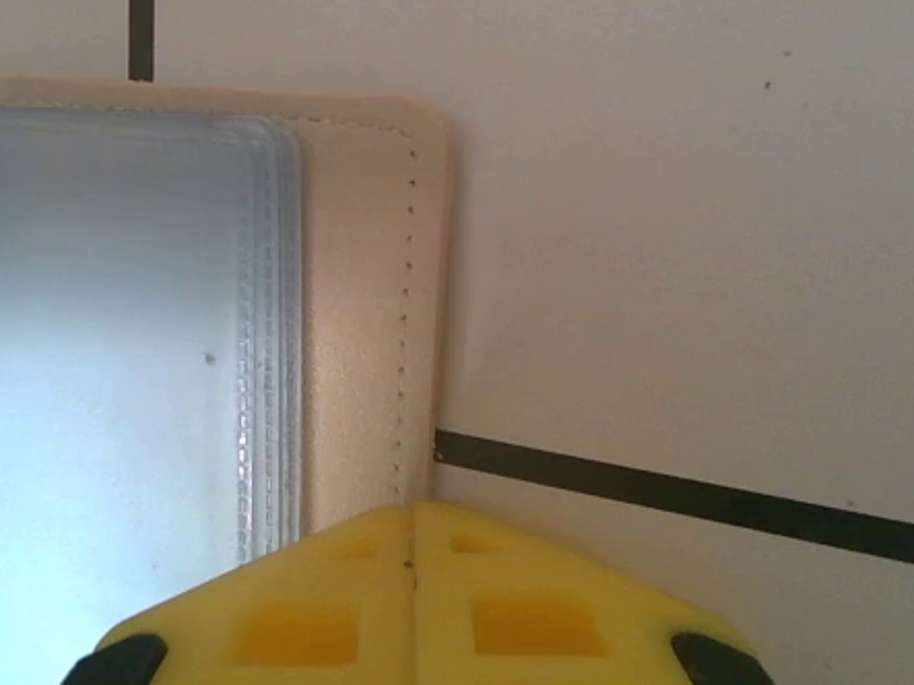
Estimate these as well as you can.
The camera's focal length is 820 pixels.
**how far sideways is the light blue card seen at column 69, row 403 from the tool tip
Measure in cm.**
left by 4.5 cm

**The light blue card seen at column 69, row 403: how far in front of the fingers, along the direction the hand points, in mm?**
17 mm

